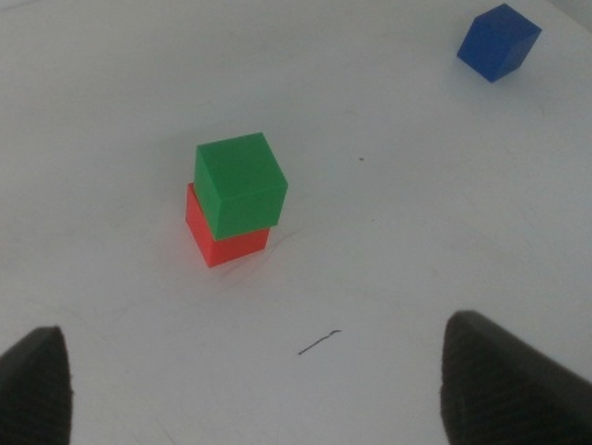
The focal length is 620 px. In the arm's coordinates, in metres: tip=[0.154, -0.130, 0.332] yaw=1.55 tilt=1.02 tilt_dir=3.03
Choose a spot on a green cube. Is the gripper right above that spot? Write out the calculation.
Green cube: pixel (242, 179)
Spot straight below the gripper: below the image
Error right in the image ≈ 0.024 m
Error up in the image ≈ 0.226 m
Image right, in the arm's axes = (cos(yaw), sin(yaw)) = (cos(1.55), sin(1.55)) = (0.021, 1.000)
Image up, in the arm's axes = (-sin(yaw), cos(yaw)) = (-1.000, 0.021)
Move = error right × image right + error up × image up = 0.024 × (0.021, 1.000) + 0.226 × (-1.000, 0.021) = (-0.225, 0.029) m
New position = tip + move = (0.154, -0.130) + (-0.225, 0.029) = (-0.071, -0.101) m
Distance to move = √((-0.225)² + 0.029²) = 0.227 m
Lined up (within 0.02 m)? 0.227 ≥ 0.02, so no
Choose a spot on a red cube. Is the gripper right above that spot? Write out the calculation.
Red cube: pixel (233, 247)
Spot straight below the gripper: below the image
Error right in the image ≈ 0.026 m
Error up in the image ≈ 0.223 m
Image right, in the arm's axes = (cos(yaw), sin(yaw)) = (cos(1.55), sin(1.55)) = (0.021, 1.000)
Image up, in the arm's axes = (-sin(yaw), cos(yaw)) = (-1.000, 0.021)
Move = error right × image right + error up × image up = 0.026 × (0.021, 1.000) + 0.223 × (-1.000, 0.021) = (-0.222, 0.031) m
New position = tip + move = (0.154, -0.130) + (-0.222, 0.031) = (-0.068, -0.099) m
Distance to move = √((-0.222)² + 0.031²) = 0.224 m
Lined up (within 0.02 m)? 0.224 ≥ 0.02, so no
